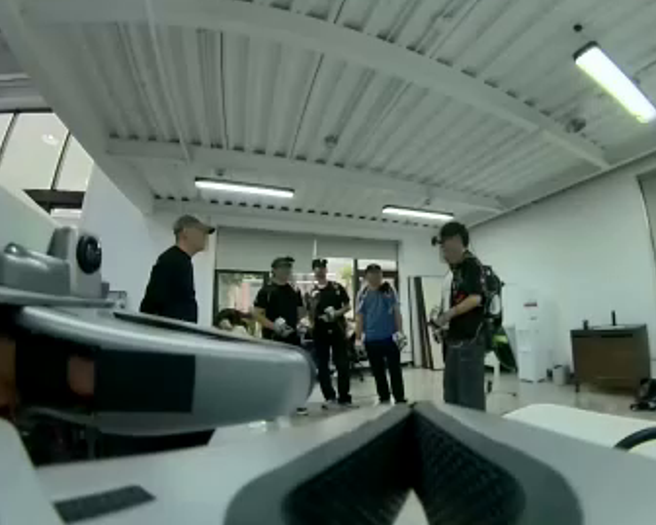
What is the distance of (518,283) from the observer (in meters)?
3.968

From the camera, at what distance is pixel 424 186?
12.725 feet

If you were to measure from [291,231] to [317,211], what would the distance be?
57.7 cm

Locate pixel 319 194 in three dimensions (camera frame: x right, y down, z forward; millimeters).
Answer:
(-155, -1046, 4566)

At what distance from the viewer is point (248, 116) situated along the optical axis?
2.743 meters

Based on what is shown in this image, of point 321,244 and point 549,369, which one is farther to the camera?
point 321,244

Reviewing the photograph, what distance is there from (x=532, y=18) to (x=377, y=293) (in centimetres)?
265.2

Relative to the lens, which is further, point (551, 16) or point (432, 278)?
point (432, 278)

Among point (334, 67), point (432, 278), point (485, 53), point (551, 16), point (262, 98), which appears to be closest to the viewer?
point (551, 16)

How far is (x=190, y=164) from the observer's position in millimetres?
3320

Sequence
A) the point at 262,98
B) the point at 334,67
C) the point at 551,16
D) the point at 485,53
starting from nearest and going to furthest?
1. the point at 551,16
2. the point at 485,53
3. the point at 334,67
4. the point at 262,98

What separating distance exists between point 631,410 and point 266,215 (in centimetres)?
558.4

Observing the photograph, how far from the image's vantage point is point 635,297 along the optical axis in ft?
7.214

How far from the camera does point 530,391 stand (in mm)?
2795

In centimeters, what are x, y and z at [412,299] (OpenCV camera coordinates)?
(144.4, 65.5, 492.8)

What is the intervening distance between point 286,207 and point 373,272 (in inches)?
108.05

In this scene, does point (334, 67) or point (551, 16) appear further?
point (334, 67)

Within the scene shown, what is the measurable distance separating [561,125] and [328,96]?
227.3cm

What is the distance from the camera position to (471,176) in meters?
3.532

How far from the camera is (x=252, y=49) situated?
1.941 metres

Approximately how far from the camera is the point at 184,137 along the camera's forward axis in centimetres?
309.6

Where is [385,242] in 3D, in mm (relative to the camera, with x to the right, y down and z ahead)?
(1028, -354, 5279)

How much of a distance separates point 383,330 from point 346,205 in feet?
8.959
